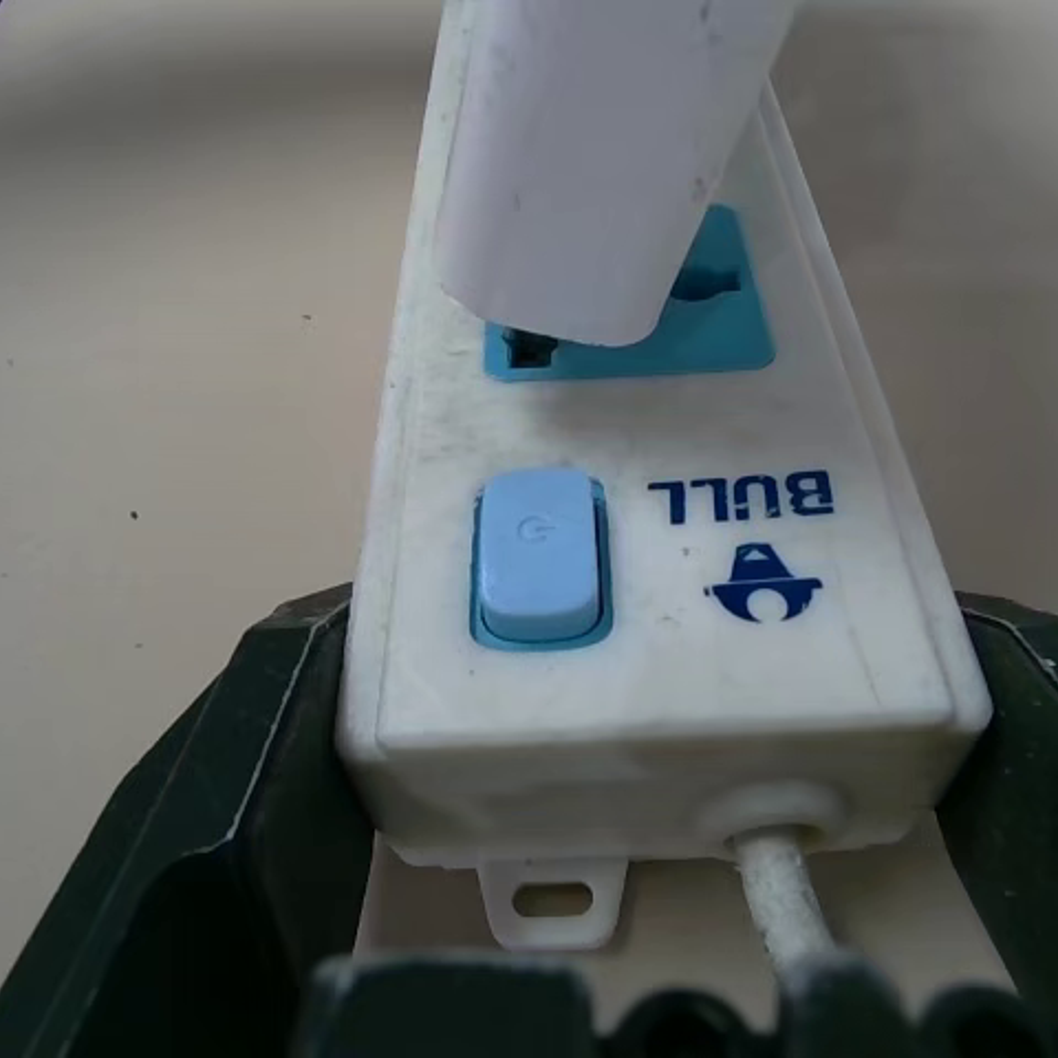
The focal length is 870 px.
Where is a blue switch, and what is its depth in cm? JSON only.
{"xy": [536, 556], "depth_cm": 7.8}
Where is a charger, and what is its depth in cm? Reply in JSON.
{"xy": [585, 157], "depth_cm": 7.2}
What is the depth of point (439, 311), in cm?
10.4
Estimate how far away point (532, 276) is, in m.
0.083
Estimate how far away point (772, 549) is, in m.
0.080
